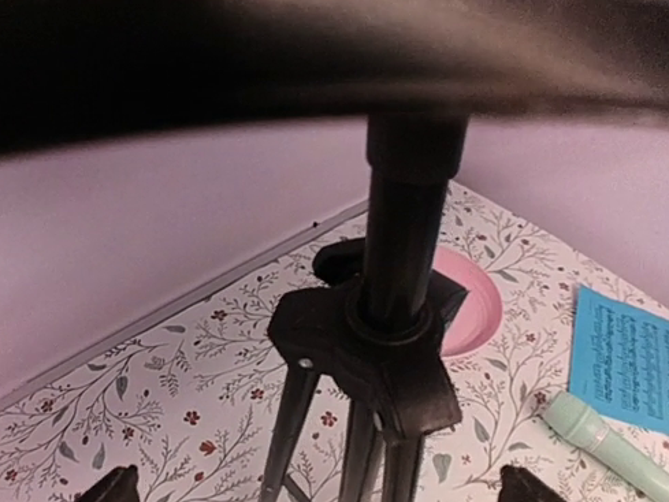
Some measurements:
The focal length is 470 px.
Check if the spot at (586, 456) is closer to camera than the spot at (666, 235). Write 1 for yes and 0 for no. 1
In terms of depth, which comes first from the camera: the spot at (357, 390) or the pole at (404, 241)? pole at (404, 241)
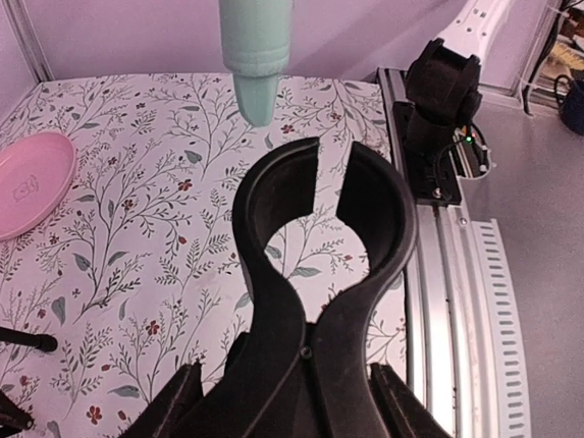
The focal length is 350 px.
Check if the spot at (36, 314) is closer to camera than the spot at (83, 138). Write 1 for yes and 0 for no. 1
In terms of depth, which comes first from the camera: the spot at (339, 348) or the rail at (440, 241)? spot at (339, 348)
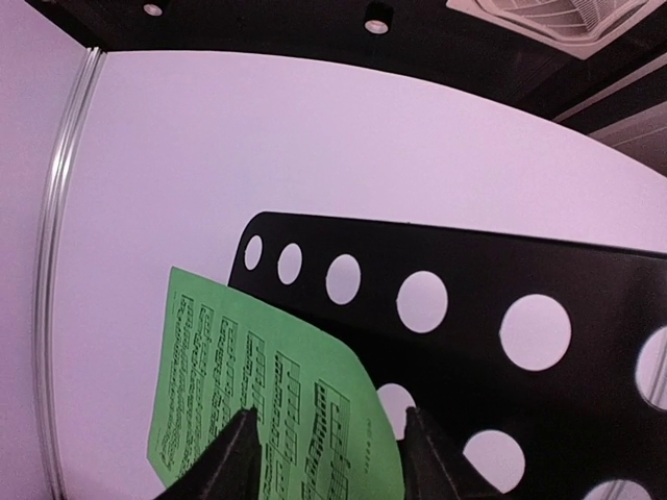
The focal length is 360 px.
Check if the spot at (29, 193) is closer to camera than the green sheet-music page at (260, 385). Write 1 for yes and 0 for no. 0
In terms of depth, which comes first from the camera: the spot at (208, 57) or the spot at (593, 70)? spot at (208, 57)
